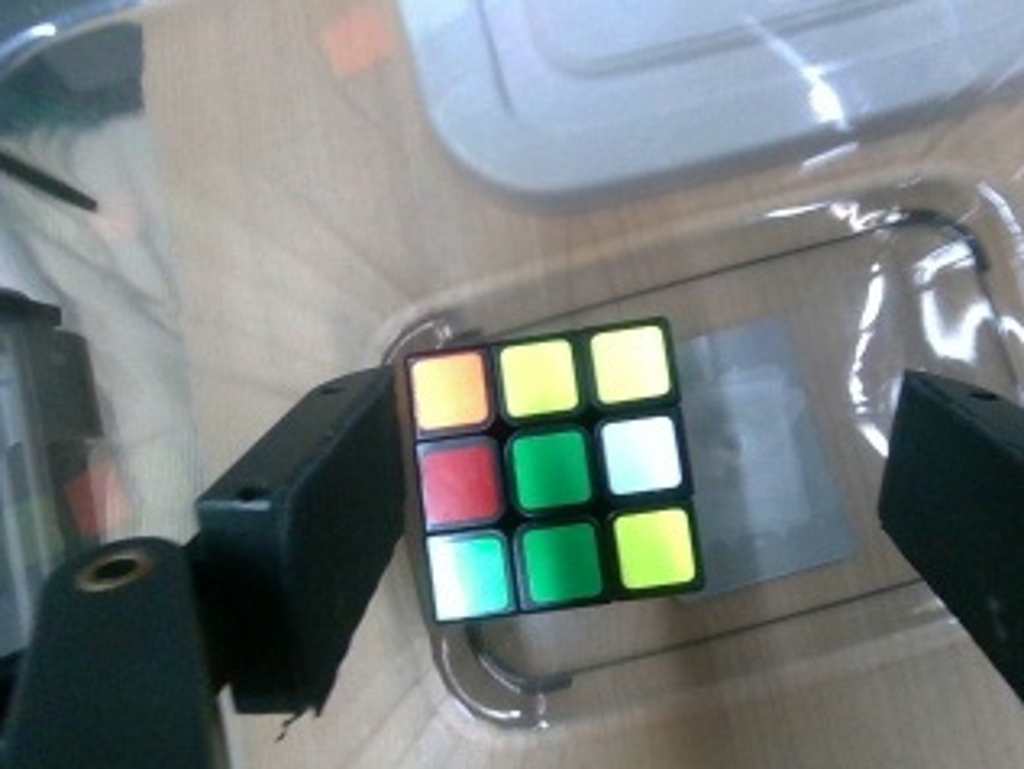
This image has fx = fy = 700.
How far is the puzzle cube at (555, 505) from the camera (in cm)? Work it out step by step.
Actual size ≈ 5.5 cm
Edges: (534, 337), (568, 606)
Size in pixels = √((568 - 534)² + (606 - 337)²) = 271 px
Distance = focal length · actual size / size in pixels = 700 · 5.5 / 271 = 14.2 cm
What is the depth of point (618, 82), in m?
0.216
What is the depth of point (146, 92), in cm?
22.8
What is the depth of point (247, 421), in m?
0.211
